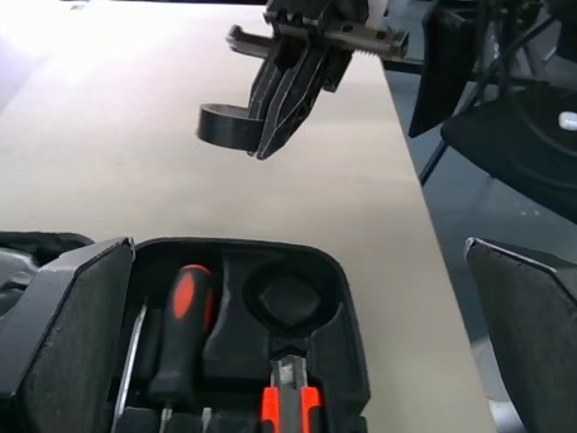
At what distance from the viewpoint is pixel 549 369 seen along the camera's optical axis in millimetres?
78

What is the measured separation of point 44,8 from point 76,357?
77.6cm

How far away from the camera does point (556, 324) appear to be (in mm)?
77

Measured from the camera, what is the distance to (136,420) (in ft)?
0.751

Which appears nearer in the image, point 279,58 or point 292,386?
point 292,386

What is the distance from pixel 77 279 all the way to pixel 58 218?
32.7 centimetres

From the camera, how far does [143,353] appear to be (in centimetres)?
26.1

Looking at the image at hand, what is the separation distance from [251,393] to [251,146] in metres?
0.135

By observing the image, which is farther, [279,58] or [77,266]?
[279,58]

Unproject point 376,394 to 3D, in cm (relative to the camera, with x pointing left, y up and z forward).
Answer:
(-4.8, -9.9, 27.6)

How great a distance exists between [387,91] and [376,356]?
33.1 cm

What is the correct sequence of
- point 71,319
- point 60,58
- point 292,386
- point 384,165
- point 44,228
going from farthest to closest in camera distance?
point 60,58
point 384,165
point 44,228
point 292,386
point 71,319

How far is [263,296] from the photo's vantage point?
299 mm

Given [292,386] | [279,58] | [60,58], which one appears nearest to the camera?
[292,386]

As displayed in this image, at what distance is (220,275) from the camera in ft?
1.008

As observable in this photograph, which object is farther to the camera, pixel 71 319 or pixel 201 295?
pixel 201 295

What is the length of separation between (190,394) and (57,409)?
0.622ft

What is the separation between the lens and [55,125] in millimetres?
466

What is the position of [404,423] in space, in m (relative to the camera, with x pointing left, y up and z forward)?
(-0.061, -0.110, 0.264)

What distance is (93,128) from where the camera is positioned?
18.33 inches

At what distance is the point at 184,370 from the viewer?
0.249 metres

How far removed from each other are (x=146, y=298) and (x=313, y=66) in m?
0.167

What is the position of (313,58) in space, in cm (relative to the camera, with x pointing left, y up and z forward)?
(-1.4, 9.0, 28.6)
